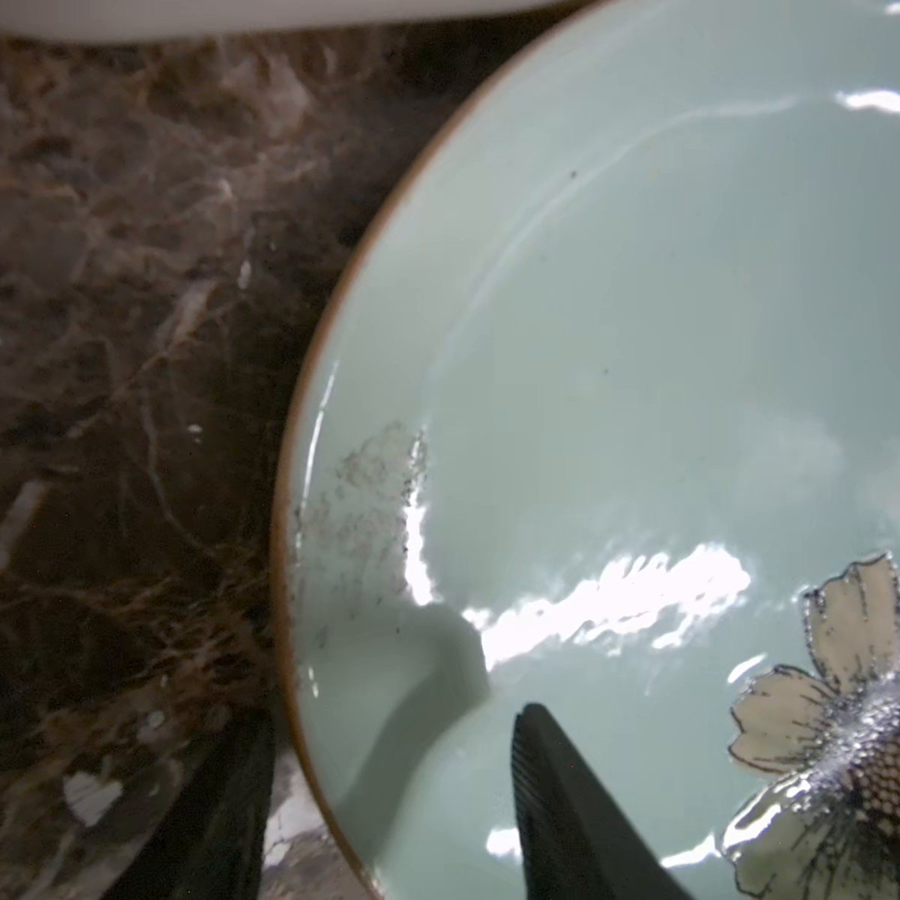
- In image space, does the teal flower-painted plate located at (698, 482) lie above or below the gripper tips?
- Above.
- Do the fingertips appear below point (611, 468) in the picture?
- Yes.
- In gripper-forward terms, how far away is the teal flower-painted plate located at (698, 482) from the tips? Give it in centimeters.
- 3.4 centimeters.
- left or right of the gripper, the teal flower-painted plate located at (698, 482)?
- Right.
